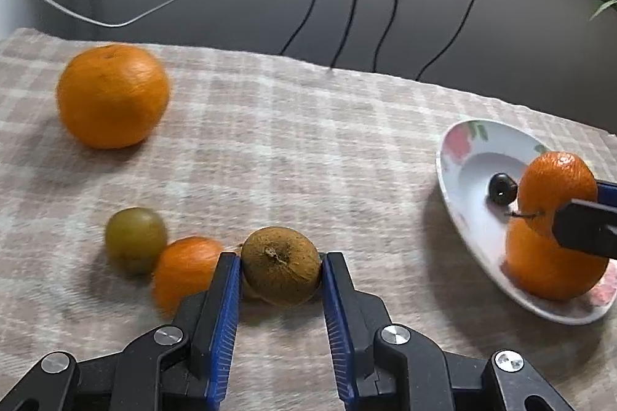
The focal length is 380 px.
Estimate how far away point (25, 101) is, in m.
0.23
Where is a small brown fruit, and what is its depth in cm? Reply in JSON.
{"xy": [280, 261], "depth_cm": 11.3}
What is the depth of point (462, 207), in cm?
22.2
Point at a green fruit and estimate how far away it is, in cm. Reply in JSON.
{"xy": [136, 236], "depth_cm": 15.8}
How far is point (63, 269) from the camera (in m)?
0.16
